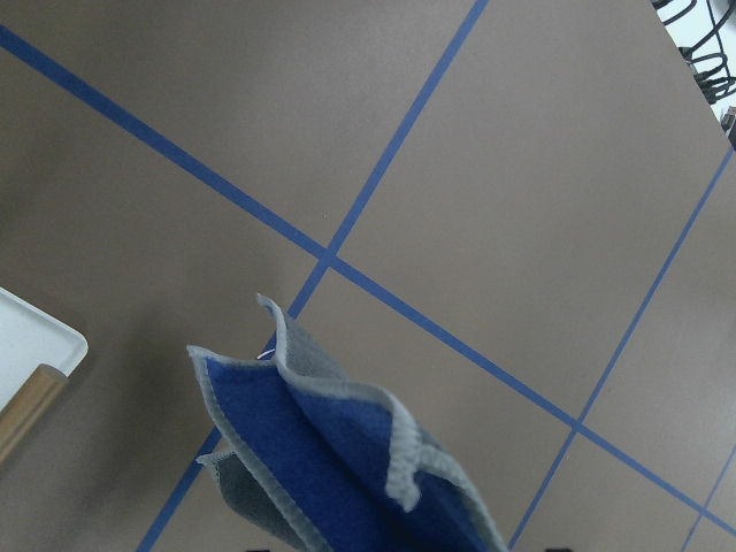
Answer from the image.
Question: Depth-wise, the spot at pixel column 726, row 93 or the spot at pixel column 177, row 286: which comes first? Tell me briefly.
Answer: Going with the spot at pixel column 177, row 286.

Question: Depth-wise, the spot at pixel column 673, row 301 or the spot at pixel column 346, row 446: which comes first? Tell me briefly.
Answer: Going with the spot at pixel column 346, row 446.

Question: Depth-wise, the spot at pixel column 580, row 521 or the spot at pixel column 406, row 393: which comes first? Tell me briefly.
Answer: Going with the spot at pixel column 406, row 393.

